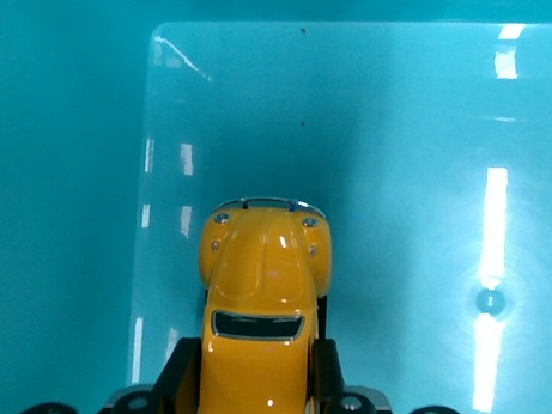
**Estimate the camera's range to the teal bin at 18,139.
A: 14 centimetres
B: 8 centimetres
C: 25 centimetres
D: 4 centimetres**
A: 14 centimetres

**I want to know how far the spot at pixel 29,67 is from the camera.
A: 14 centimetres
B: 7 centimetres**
A: 14 centimetres

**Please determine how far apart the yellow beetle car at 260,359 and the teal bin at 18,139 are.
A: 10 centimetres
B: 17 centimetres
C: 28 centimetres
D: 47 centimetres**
A: 10 centimetres

